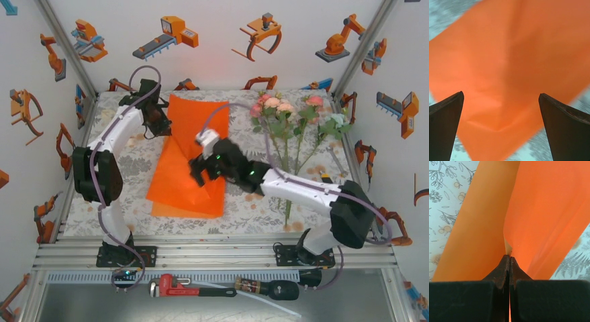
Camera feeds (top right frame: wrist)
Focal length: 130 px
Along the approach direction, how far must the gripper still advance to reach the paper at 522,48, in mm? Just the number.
174

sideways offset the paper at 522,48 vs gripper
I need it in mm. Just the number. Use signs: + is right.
48

